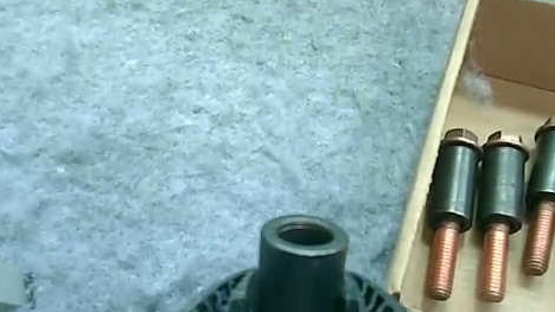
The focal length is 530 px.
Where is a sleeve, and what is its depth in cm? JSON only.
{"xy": [301, 273], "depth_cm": 11.1}
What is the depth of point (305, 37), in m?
0.28
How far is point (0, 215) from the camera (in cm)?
22.0
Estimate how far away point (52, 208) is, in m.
0.22
